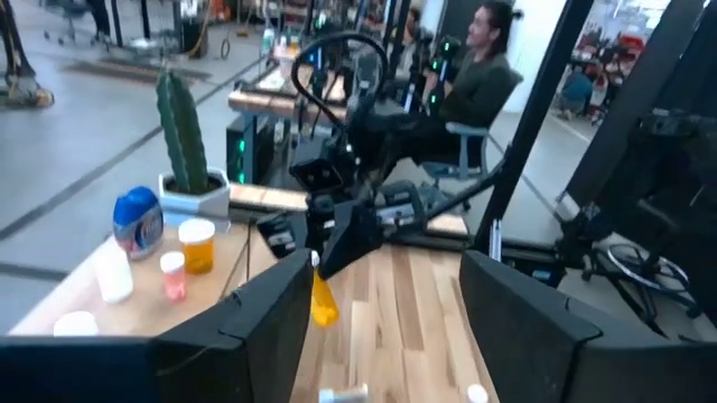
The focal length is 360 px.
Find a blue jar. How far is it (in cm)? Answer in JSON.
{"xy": [138, 218], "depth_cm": 48.4}
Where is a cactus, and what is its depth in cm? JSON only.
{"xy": [175, 101], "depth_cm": 63.2}
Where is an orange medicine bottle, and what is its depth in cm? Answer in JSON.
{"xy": [325, 309], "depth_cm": 33.5}
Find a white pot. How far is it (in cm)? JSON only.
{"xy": [207, 205], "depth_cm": 69.8}
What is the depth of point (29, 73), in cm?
329.9
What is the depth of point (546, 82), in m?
0.69
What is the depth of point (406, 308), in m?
0.72
